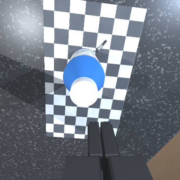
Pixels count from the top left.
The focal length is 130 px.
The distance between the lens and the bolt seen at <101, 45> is 28.1 cm.
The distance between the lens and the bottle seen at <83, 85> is 13.0 cm.
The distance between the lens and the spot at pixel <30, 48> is 28.5 cm.
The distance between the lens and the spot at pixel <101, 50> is 29.3 cm.
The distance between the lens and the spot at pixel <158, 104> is 35.7 cm.
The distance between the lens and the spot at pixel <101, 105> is 35.0 cm.
